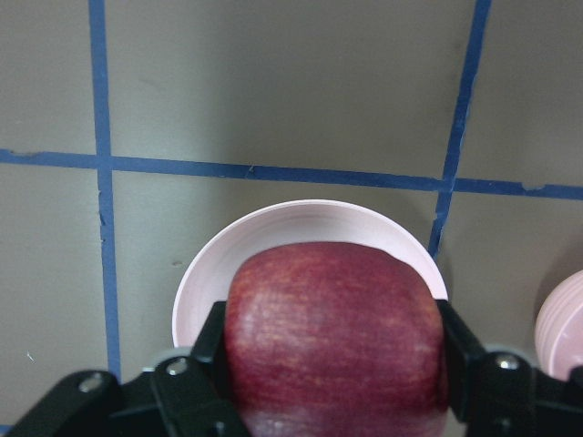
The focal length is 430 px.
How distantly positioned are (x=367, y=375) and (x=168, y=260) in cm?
22.7

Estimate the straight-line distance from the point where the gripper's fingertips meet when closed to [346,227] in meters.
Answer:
0.142

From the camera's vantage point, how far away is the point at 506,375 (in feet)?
0.333

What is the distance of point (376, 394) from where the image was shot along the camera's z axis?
11.8 centimetres

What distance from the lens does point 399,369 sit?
0.391ft

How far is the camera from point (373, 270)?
136mm

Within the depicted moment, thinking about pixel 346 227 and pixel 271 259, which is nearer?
pixel 271 259

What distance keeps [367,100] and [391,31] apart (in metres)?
0.045

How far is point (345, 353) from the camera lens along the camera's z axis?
4.68 inches

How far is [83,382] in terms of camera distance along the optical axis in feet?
0.327

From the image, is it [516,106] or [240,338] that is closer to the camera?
[240,338]

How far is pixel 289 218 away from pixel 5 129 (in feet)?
0.649

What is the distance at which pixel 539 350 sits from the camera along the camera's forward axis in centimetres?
30.0

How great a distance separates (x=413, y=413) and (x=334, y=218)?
0.587ft

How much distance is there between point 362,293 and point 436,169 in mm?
196

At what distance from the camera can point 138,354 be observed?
1.109 feet

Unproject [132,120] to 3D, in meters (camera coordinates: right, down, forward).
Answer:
(-0.111, -0.064, 0.283)

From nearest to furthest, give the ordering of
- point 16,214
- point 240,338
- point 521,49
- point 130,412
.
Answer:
1. point 130,412
2. point 240,338
3. point 521,49
4. point 16,214

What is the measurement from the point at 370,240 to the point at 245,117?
0.395 feet

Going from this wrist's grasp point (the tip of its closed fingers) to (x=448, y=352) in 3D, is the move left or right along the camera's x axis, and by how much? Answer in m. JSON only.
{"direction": "right", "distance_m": 0.033}

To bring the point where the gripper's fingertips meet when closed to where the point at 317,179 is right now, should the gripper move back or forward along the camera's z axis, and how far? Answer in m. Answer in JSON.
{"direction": "forward", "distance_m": 0.139}

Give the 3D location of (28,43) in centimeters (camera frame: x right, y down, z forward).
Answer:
(-17.0, -10.9, 26.7)

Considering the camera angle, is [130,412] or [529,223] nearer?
[130,412]

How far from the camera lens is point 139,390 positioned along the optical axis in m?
0.106

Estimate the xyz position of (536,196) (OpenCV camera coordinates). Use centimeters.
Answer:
(17.1, -1.5, 30.6)

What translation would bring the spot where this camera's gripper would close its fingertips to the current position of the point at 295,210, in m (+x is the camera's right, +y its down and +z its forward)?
(-0.014, -0.043, 0.123)

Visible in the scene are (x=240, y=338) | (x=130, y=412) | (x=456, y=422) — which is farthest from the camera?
(x=456, y=422)
